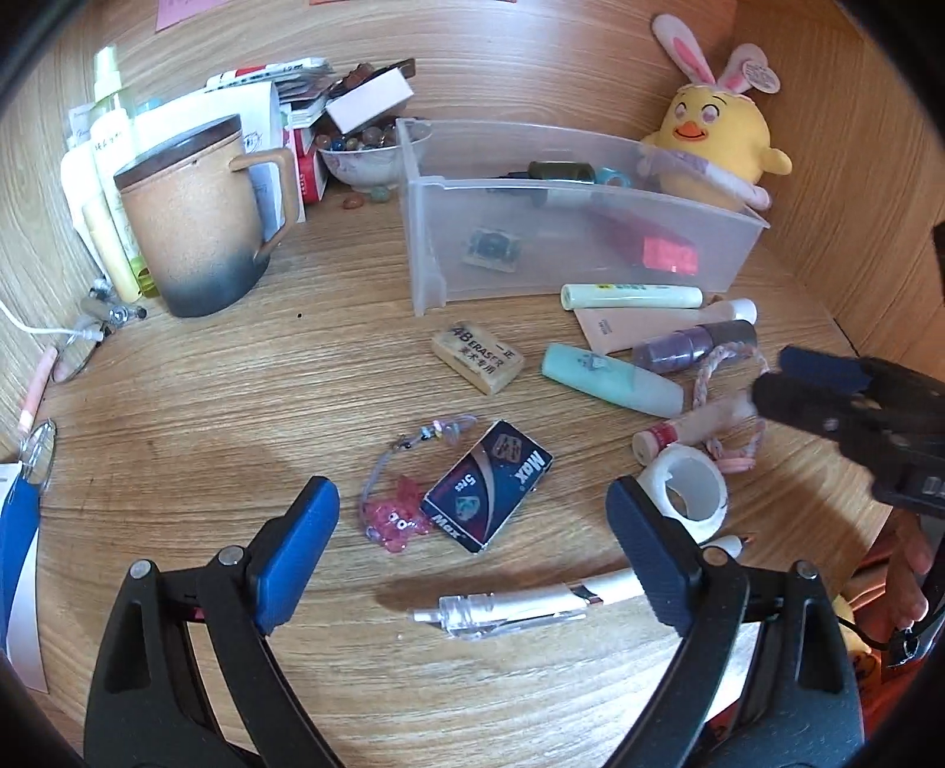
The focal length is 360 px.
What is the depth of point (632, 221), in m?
0.176
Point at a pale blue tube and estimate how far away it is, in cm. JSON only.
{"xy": [612, 380], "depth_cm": 15.9}
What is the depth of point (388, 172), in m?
0.275
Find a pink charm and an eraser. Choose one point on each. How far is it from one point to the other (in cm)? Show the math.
Pink charm: pixel (391, 521), depth ≈ 12.0 cm
Eraser: pixel (467, 348), depth ≈ 17.0 cm
Offset across the image ≈ 7.0 cm
Depth offset = 17.0 - 12.0 = 5.0 cm
Straight-line distance = √(offset across the image² + depth offset²) = √(7.0² + 5.0²) = 8.6 cm
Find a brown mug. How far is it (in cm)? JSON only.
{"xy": [188, 201], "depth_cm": 13.1}
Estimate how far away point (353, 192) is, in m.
0.303
